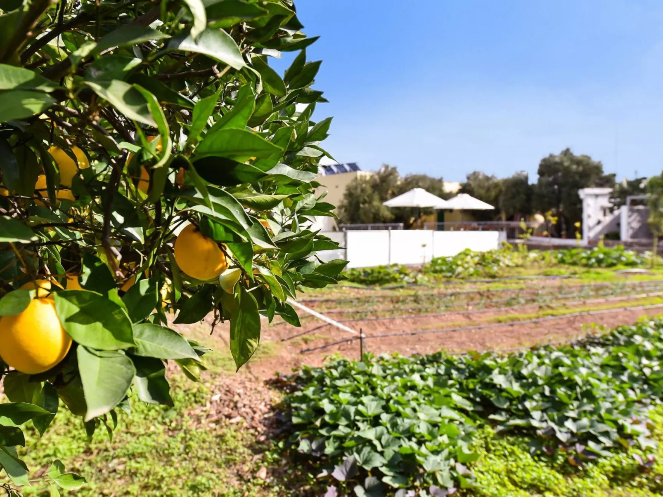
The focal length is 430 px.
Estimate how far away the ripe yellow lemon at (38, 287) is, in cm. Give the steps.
Edges: (19, 288), (61, 288)
Actual size ≈ 4.8 cm
Apparent size = 61 - 19 = 42 px
Depth = focal length × actual size / apparent size = 430 × 4.8 / 42 = 49.1 cm
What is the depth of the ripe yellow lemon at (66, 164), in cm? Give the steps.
Edges: (55, 146), (69, 187)
Actual size ≈ 7.4 cm
Apparent size = √((69 - 55)² + (187 - 146)²) = 43 px
Depth = focal length × actual size / apparent size = 430 × 7.4 / 43 = 74.0 cm
